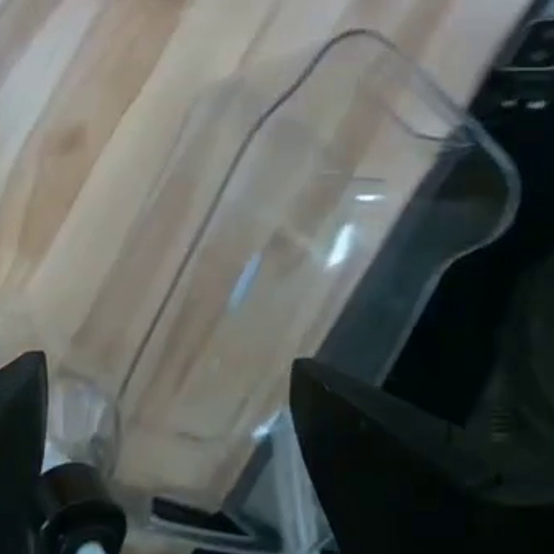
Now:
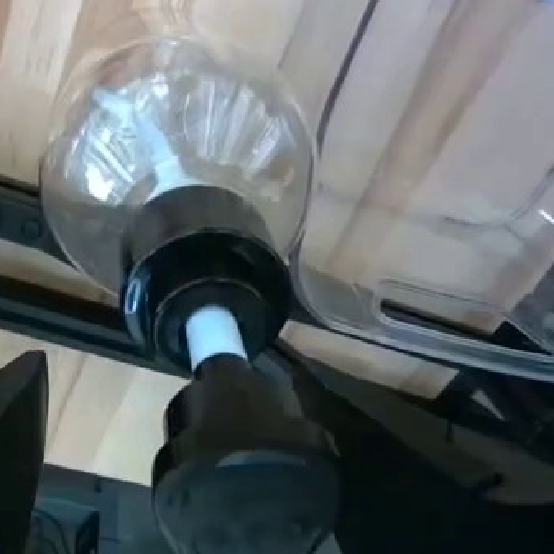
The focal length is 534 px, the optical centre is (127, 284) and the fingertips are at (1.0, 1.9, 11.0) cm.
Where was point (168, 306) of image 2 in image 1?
[66, 542]
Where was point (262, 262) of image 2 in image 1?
[114, 513]
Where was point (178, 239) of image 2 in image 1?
[69, 506]
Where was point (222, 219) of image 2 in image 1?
[91, 492]
